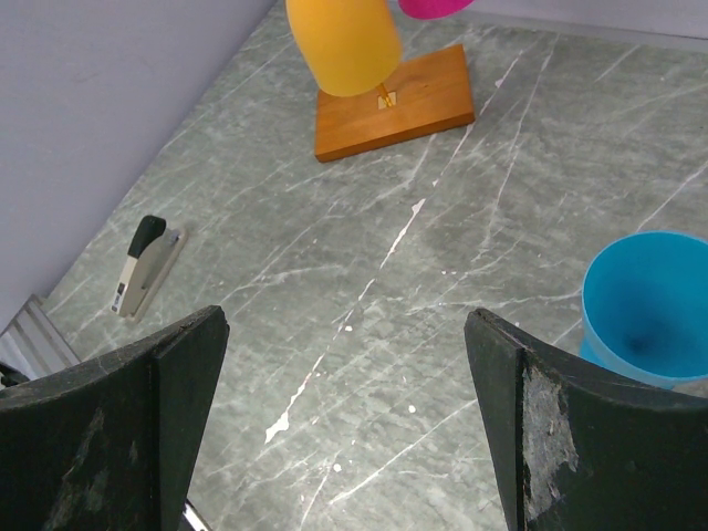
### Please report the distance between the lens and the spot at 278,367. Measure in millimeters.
499 millimeters

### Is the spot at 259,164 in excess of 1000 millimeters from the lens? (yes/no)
no

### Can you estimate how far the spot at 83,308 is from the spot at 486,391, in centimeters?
72.4 centimeters

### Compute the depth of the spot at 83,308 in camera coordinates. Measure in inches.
26.6 inches

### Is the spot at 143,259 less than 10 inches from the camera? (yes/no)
no

